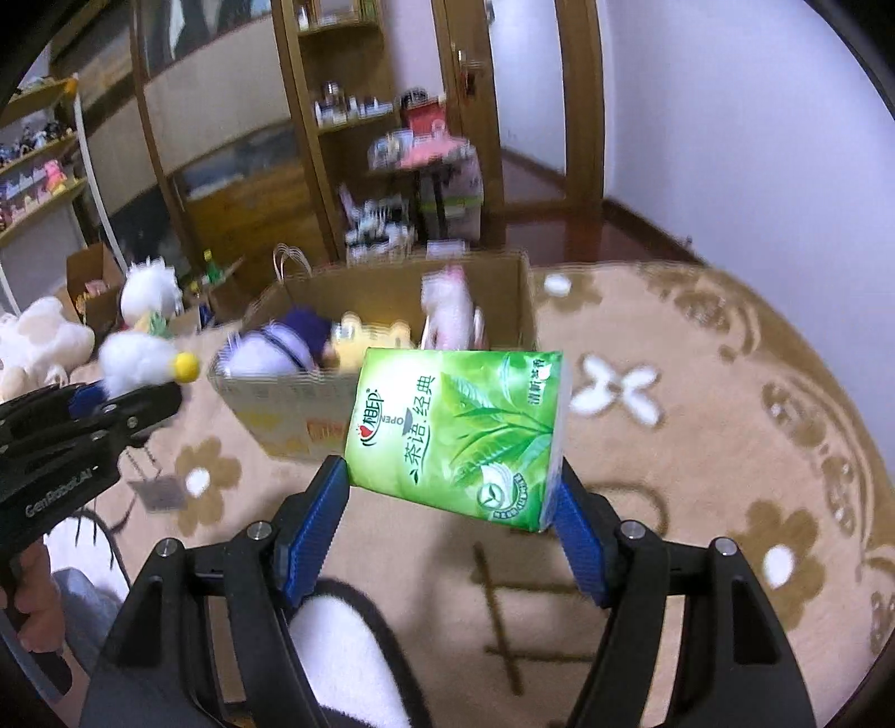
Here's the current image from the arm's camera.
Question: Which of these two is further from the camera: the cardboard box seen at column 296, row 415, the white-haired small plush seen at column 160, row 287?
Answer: The white-haired small plush is more distant.

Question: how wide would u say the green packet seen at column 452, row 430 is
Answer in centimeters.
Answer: The green packet seen at column 452, row 430: about 4.9 centimeters.

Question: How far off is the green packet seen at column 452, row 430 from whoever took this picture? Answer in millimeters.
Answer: Maybe 101 millimeters.

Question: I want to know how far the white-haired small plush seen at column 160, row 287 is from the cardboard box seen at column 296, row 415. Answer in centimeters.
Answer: Estimated: 99.2 centimeters.

